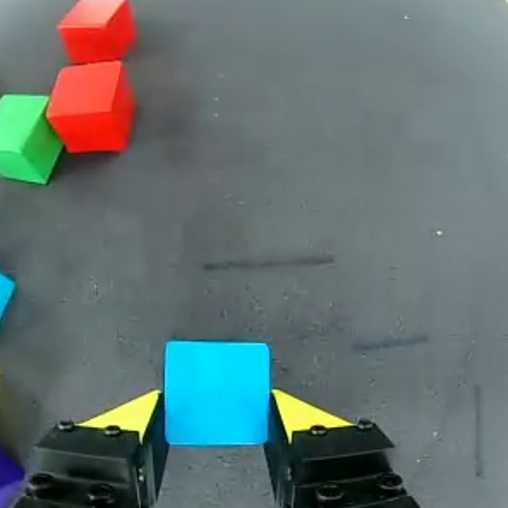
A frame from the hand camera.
Q: Camera distance of the blue cube at (218, 388)? Reply in plain English.
A: The camera's distance to the blue cube at (218, 388) comes out to 10 cm.
Q: Do you know how wide the blue cube at (218, 388) is? Reply in plain English.
A: The span of the blue cube at (218, 388) from edge to edge is 3 cm.
